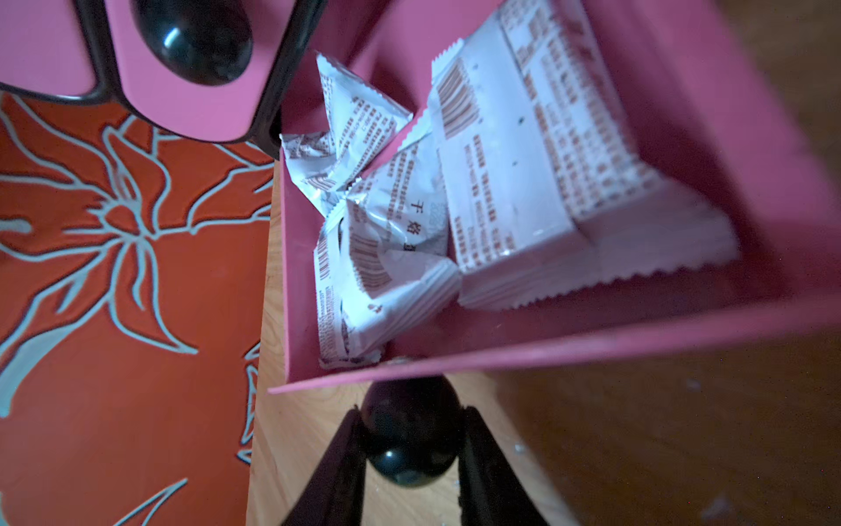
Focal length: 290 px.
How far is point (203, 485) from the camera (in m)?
0.417
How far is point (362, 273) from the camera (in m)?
0.106
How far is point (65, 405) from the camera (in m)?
0.335
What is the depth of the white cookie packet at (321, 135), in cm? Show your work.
Actual span ≈ 6.2 cm
Edges: (289, 172), (368, 83)
Apparent span = √((368 − 289)² + (172 − 83)²) = 119 px
Depth = focal length × actual span ÷ apparent span = 290 × 6.2 ÷ 119 = 15.1 cm
